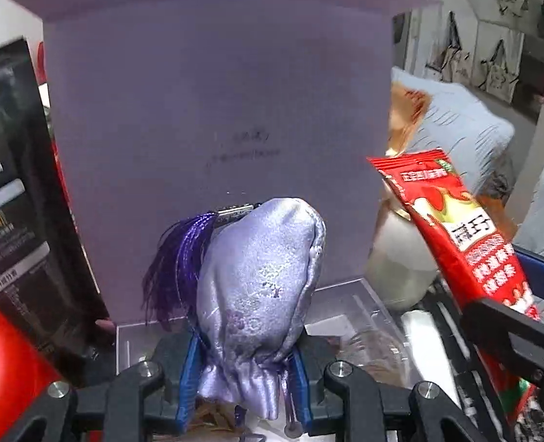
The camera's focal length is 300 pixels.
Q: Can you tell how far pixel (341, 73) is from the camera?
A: ~168 mm.
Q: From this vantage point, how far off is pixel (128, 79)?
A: ~132 mm.
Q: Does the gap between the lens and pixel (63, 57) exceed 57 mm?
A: Yes.
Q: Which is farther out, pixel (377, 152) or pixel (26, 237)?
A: Pixel (377, 152).
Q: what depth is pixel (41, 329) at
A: ~159 mm.
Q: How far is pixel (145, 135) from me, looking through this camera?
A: ~149 mm.
